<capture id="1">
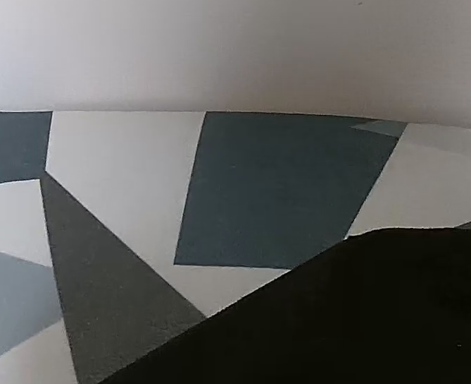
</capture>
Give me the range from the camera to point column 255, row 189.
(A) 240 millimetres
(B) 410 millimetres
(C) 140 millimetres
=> (A) 240 millimetres
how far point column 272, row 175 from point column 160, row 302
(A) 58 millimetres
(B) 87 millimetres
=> (B) 87 millimetres
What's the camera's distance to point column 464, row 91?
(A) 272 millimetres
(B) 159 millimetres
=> (A) 272 millimetres
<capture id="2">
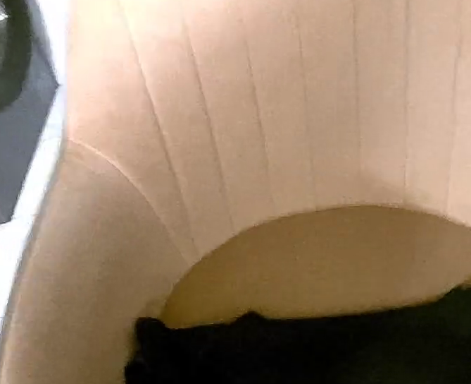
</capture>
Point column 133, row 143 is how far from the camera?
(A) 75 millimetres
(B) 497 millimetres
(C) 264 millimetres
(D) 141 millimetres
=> (B) 497 millimetres
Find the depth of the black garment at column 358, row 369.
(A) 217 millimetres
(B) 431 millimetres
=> (B) 431 millimetres
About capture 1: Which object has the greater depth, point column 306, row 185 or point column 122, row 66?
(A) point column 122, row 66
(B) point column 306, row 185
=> (A) point column 122, row 66
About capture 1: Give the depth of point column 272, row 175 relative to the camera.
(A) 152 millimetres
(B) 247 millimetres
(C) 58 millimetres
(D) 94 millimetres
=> (B) 247 millimetres
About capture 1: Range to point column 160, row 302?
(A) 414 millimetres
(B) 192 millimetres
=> (B) 192 millimetres
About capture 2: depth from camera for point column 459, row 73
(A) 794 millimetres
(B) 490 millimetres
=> (B) 490 millimetres
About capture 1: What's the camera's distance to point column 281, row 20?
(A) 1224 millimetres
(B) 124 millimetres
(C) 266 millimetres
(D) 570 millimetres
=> (C) 266 millimetres
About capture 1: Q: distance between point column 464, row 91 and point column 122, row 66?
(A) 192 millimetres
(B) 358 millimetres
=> (A) 192 millimetres
